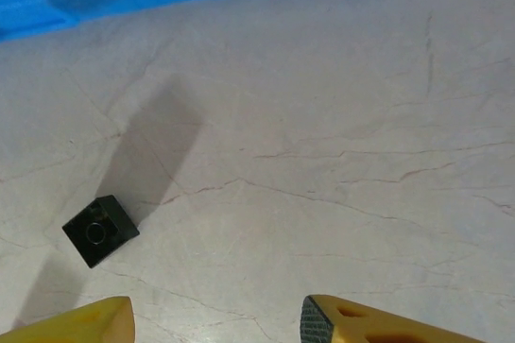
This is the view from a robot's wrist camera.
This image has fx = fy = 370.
Relative to the small black lego seen at (101, 227), is the camera's pointing error a leftward one?
a: yes b: no
-> b
From the wrist camera's view, which side of the small black lego seen at (101, 227) faces toward the gripper: left or right?
a: right b: left
-> a
